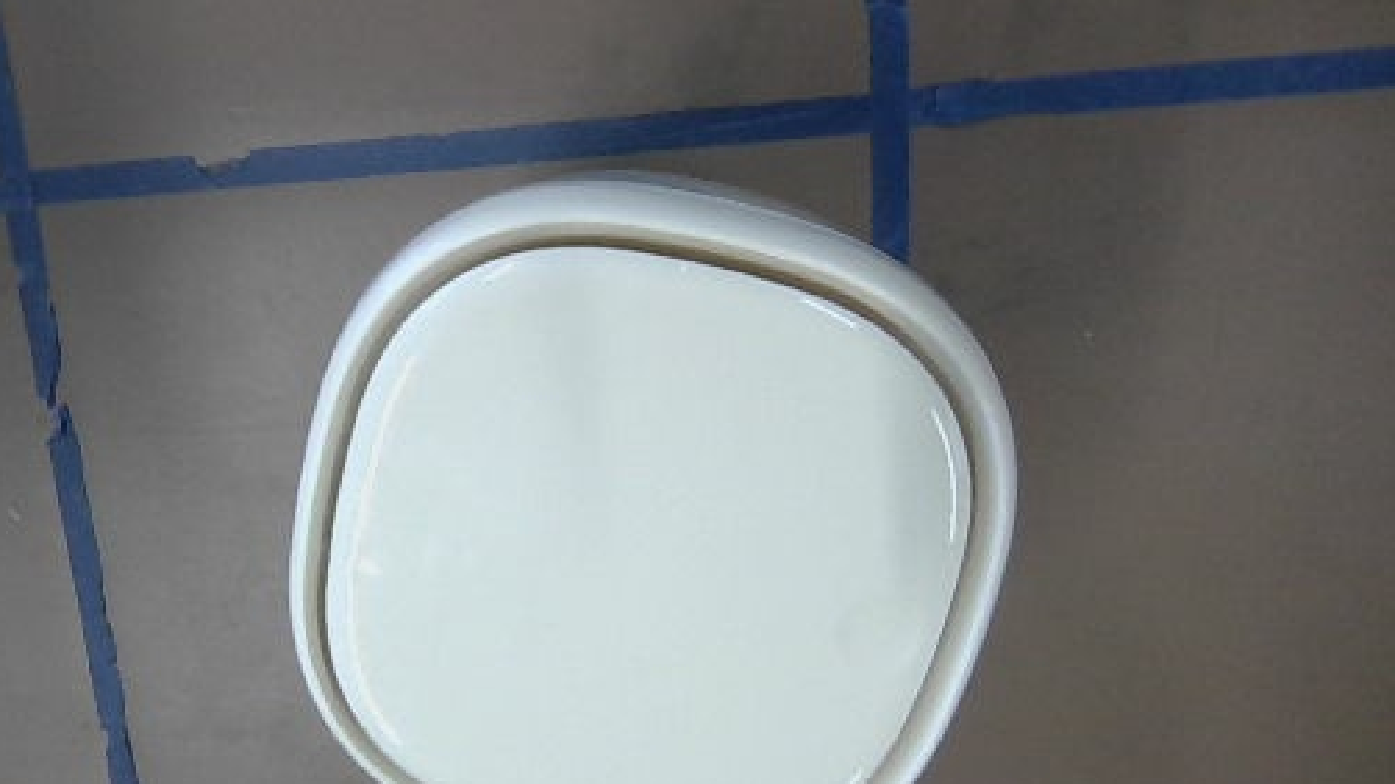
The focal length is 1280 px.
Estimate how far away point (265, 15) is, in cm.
34.5
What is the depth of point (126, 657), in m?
0.410
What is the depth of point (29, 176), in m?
0.366
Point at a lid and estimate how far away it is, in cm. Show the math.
Position in the image: (657, 510)
Edges: (309, 441), (988, 611)
Apparent span = sqrt((988 - 309)^2 + (611 - 441)^2) = 700 px
Real span: about 12.9 cm
Depth = focal length * real span / apparent span = 1280 * 12.9 / 700 = 23.6 cm
